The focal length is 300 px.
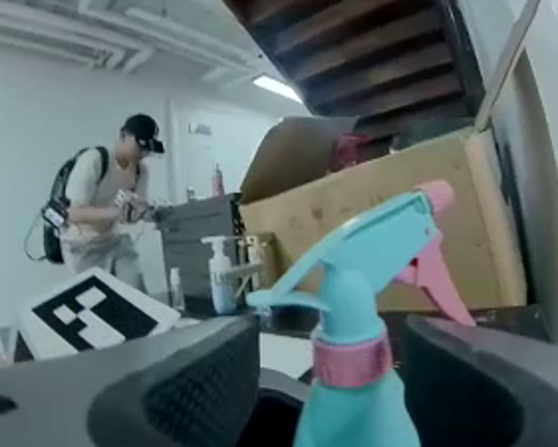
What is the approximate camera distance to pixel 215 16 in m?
2.18

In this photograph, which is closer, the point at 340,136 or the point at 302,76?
the point at 340,136

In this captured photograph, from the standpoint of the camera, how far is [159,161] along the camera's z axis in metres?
2.69

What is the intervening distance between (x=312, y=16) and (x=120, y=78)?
1797 millimetres

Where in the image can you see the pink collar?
[352, 362]

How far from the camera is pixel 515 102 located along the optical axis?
0.74m

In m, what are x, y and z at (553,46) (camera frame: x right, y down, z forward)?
(0.568, -0.356, 0.397)

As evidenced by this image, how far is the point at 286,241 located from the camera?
2.048 ft

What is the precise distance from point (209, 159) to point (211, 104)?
24.84 inches

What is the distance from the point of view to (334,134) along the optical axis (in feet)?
2.83

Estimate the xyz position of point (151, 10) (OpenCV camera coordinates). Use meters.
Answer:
(-1.069, -1.617, 1.965)

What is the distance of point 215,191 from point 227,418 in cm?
147.6

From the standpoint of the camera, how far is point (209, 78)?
295.4 centimetres

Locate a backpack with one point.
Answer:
[58,211]

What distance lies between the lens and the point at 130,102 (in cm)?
247.2

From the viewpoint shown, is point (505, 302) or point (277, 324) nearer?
point (505, 302)

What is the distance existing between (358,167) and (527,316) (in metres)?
0.34

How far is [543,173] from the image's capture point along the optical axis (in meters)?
0.59

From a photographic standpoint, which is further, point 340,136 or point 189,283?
point 189,283
